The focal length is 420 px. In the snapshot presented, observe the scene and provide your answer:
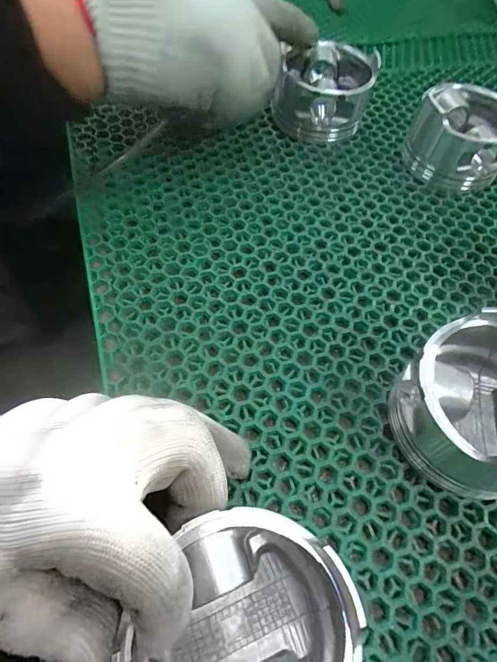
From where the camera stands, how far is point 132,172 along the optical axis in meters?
0.31

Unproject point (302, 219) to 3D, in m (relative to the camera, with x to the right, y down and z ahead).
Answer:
(0.039, -0.081, 0.301)

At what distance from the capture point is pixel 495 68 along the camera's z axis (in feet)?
1.42

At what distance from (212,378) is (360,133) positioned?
10.12 inches

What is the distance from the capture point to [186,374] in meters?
0.23

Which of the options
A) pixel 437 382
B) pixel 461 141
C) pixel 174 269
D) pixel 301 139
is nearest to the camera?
pixel 437 382

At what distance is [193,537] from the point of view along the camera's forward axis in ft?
0.50

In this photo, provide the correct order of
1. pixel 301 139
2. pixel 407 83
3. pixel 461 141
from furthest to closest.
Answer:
pixel 407 83 → pixel 301 139 → pixel 461 141

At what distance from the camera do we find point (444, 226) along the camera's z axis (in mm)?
307

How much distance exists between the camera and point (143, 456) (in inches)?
5.84

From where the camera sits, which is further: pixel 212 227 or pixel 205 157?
pixel 205 157

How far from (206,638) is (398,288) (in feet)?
0.72

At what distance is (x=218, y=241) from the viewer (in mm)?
285

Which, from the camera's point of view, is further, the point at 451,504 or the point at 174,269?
the point at 174,269

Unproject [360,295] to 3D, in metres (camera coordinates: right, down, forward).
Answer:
(0.072, -0.023, 0.269)

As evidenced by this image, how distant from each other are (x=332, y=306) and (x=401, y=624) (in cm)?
16.6

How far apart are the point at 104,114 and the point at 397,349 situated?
296 millimetres

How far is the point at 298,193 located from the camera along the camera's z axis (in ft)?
1.04

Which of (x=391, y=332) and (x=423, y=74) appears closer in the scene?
(x=391, y=332)

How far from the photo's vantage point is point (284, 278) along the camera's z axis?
10.75 inches

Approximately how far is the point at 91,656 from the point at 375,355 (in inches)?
7.56

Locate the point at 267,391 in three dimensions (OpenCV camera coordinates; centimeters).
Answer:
(1.1, 3.4, 23.1)

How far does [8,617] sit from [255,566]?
3.58 inches
